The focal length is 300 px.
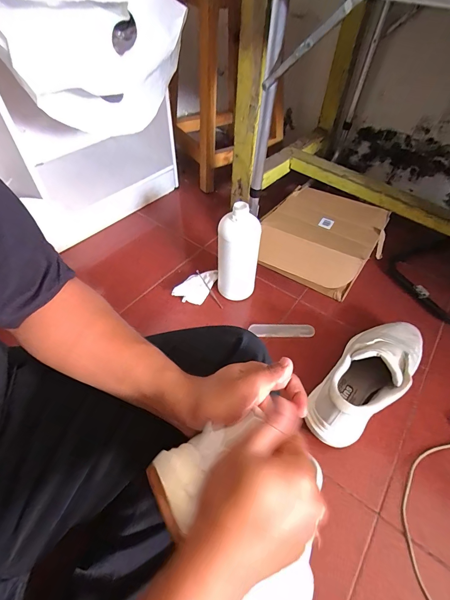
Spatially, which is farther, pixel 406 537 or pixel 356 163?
pixel 356 163

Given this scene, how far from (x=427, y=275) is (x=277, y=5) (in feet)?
2.236

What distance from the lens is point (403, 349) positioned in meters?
0.540

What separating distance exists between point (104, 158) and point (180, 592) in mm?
1038

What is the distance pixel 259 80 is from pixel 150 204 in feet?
1.539

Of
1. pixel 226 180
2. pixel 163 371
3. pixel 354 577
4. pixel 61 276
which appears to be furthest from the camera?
pixel 226 180

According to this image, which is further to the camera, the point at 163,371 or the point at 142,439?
the point at 142,439

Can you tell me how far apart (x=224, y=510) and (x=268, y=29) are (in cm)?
67.6

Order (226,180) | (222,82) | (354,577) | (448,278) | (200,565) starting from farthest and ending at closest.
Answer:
1. (222,82)
2. (226,180)
3. (448,278)
4. (354,577)
5. (200,565)

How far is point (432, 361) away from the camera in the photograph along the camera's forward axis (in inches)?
23.98

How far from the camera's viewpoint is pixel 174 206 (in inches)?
37.82

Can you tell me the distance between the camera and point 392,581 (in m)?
0.399

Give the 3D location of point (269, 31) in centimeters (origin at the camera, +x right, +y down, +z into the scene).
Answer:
(7.6, -45.5, 50.7)

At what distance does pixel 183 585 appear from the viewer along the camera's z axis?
17.4cm

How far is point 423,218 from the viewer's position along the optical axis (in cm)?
75.4

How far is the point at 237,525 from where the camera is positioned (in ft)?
0.625

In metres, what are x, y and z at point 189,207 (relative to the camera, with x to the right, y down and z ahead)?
(-0.124, -0.323, 1.048)

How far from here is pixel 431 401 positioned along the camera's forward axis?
554 millimetres

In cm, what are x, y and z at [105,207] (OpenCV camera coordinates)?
(-36.5, -28.2, 92.7)

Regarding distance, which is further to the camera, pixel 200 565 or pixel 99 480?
pixel 99 480

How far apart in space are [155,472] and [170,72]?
0.760 metres

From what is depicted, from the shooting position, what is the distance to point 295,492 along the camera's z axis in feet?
0.659

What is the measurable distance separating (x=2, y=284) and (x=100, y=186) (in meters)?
0.765
